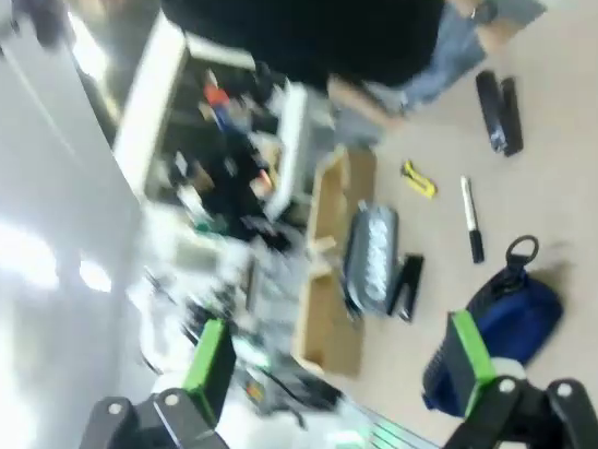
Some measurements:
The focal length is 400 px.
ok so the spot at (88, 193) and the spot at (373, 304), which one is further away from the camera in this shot the spot at (88, 193)
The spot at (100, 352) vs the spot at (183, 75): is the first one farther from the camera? no
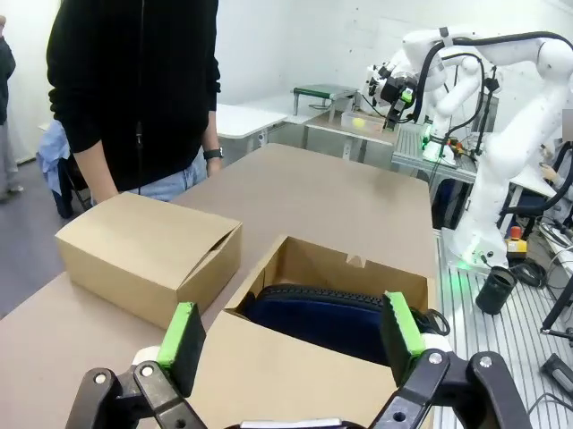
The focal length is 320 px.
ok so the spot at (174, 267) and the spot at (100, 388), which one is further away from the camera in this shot the spot at (174, 267)
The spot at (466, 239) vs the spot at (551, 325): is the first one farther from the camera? yes
